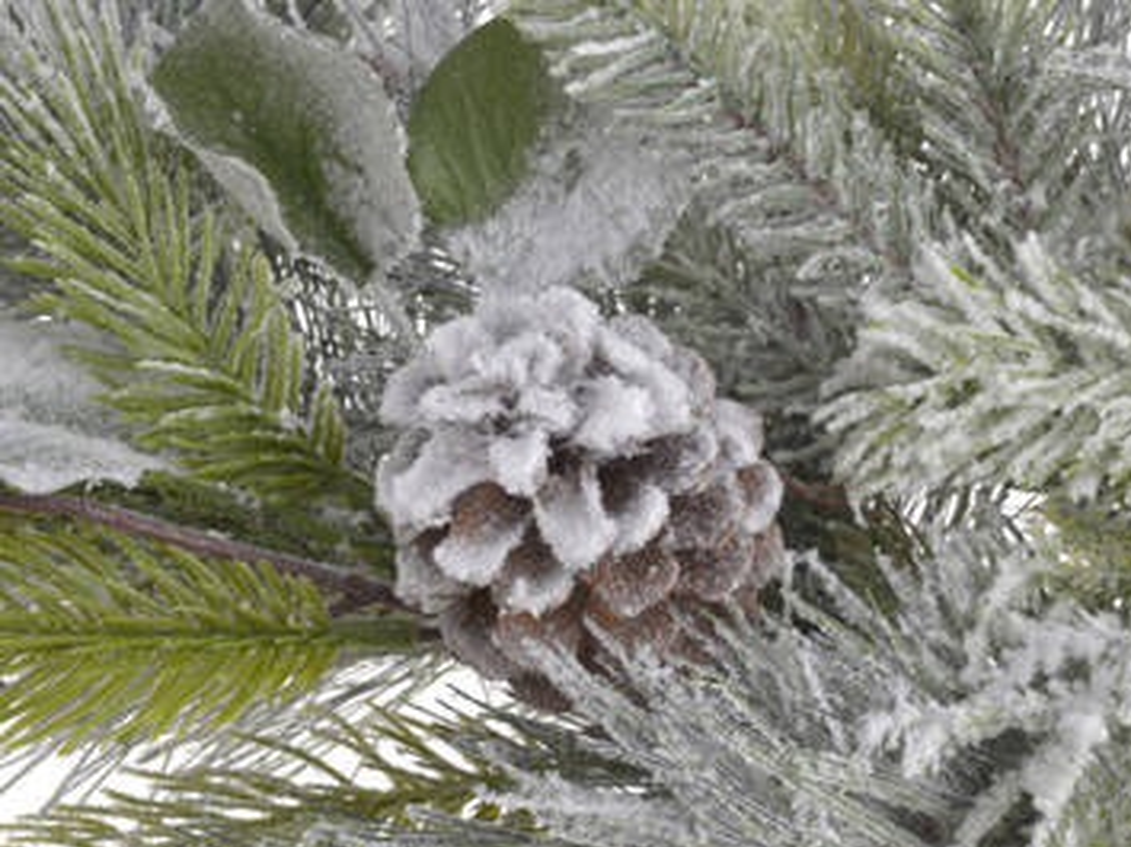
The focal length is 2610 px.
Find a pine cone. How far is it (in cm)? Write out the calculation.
Pixel: (570, 487)
Edges: (381, 413), (777, 564)
Apparent size = √((777 − 381)² + (564 − 413)²) = 424 px
Physical size ≈ 7.0 cm
Depth = focal length × physical size / apparent size = 2610 × 7.0 / 424 = 43.1 cm
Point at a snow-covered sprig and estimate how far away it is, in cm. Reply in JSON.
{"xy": [1110, 394], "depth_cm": 43.6}
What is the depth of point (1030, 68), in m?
0.468
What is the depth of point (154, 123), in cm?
44.0
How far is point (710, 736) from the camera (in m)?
0.425
